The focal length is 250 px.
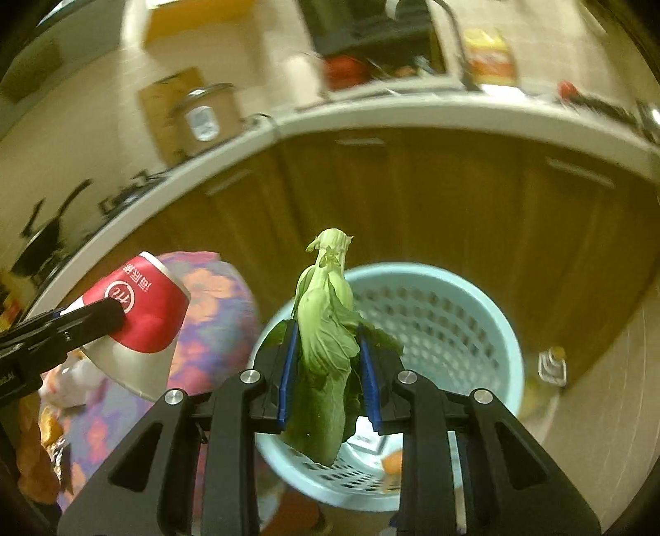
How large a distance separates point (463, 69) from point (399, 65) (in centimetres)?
42.8

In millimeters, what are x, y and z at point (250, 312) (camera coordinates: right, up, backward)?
(-93, -51, -285)

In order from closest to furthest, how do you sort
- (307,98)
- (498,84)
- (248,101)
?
(498,84) < (307,98) < (248,101)

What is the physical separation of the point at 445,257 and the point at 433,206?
146 mm

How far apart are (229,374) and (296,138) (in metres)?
0.69

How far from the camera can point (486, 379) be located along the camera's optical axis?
0.22 m

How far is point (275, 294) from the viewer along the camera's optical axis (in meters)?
0.89

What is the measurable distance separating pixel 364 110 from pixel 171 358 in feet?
1.88

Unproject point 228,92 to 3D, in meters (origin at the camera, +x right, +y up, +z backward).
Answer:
(-0.371, 0.640, -0.709)

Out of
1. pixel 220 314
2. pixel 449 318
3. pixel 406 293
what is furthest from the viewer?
pixel 406 293

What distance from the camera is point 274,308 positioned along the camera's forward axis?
905mm

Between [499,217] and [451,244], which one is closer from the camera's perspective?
[499,217]

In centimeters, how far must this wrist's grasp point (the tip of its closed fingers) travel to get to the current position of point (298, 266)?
78.9

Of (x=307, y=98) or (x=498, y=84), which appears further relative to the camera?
(x=307, y=98)

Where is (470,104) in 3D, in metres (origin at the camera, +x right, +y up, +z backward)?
(0.243, 0.283, -0.320)

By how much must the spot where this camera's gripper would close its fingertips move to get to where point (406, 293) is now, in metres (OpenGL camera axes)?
(0.096, 0.004, -0.186)

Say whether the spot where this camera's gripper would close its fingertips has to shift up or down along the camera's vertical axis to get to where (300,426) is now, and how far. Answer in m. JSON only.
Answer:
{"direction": "down", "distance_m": 0.031}

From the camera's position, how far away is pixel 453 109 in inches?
13.76

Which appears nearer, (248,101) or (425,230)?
(425,230)

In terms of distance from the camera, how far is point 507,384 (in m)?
0.16

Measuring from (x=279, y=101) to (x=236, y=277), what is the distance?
115.4 centimetres

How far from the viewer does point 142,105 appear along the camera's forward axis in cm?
70.7

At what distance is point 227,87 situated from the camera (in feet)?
2.28

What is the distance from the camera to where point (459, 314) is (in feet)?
0.88

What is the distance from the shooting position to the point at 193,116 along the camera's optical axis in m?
0.66

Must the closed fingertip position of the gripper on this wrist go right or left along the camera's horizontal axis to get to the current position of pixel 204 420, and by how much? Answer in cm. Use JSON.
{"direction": "left", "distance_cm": 4.0}

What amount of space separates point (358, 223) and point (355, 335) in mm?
701
